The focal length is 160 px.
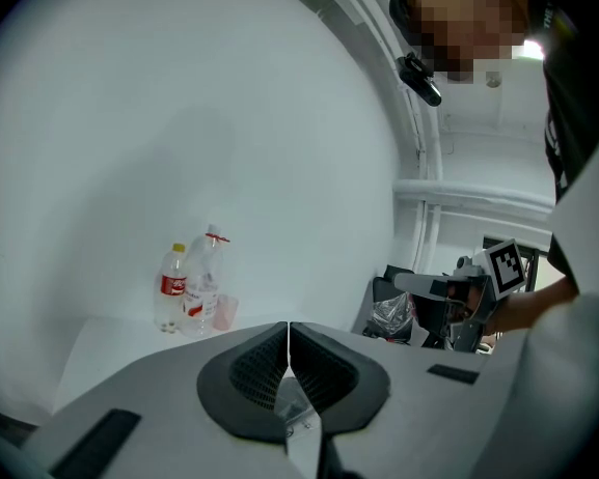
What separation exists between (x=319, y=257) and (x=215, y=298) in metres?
0.54

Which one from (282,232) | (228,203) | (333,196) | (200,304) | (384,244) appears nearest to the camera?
(200,304)

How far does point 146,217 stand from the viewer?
10.78 inches

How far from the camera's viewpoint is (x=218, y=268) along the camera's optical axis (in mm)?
408

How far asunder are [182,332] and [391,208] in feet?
6.98

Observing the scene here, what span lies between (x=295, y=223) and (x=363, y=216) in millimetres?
710

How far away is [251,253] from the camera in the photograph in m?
0.51

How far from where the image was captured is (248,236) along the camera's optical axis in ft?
1.61

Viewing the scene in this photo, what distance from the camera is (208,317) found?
13.53 inches

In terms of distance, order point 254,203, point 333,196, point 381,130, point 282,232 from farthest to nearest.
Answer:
1. point 381,130
2. point 333,196
3. point 282,232
4. point 254,203

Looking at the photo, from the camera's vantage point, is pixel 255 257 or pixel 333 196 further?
pixel 333 196

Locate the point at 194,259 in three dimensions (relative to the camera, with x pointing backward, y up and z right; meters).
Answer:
(-0.361, -0.052, -0.276)

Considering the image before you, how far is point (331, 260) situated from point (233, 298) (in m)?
0.58

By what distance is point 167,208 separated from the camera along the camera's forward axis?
30.8 cm

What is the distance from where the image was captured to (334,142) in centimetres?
74.8

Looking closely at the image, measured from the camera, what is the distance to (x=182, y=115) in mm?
281

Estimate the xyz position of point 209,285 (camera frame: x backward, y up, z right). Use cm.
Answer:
(-35.8, -12.0, -23.3)

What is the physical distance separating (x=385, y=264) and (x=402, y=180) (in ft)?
3.49

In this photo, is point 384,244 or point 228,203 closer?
point 228,203

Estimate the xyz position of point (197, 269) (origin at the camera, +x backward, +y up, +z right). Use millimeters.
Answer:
(-363, -78, -269)

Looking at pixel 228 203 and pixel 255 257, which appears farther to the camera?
pixel 255 257

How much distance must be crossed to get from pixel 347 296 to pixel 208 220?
3.623ft

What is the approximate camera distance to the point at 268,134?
476 millimetres
